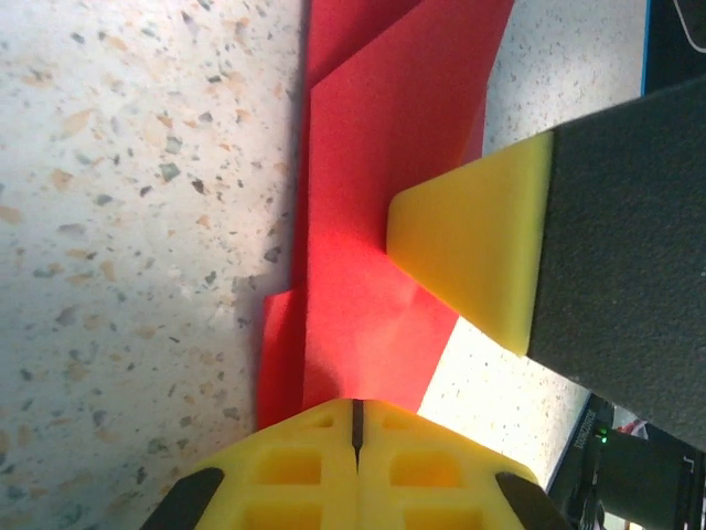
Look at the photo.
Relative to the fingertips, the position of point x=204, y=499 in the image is lower.
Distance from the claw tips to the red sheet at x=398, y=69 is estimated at 83 millimetres.
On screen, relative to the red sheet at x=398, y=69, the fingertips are lower.
